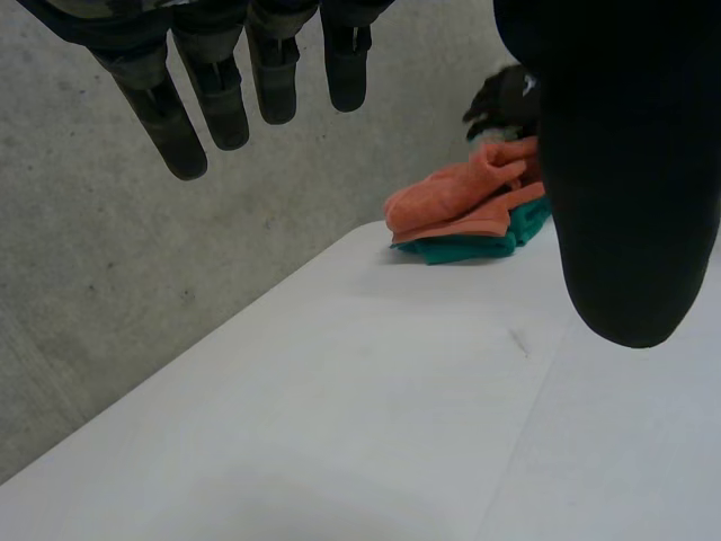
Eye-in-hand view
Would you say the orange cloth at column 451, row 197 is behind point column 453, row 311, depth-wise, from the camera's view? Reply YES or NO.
YES.
